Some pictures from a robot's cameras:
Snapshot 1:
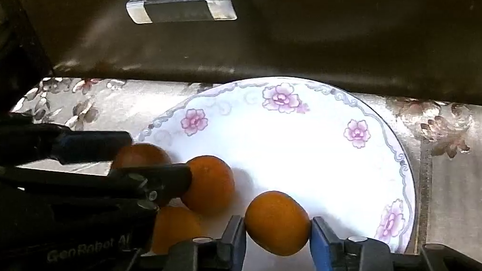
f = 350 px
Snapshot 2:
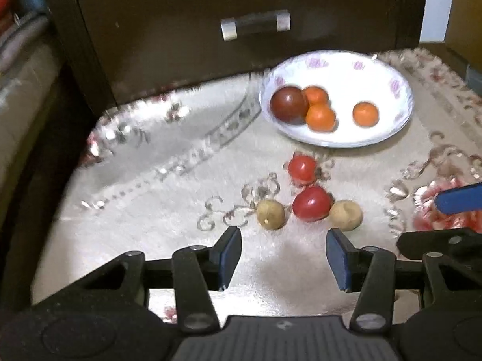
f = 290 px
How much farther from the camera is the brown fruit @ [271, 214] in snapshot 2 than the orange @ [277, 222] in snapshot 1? 0.115m
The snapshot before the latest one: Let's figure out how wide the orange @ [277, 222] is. around 0.027m
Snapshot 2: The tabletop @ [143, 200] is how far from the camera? around 0.282m
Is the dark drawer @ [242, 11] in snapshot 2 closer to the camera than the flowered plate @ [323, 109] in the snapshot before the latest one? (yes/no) no
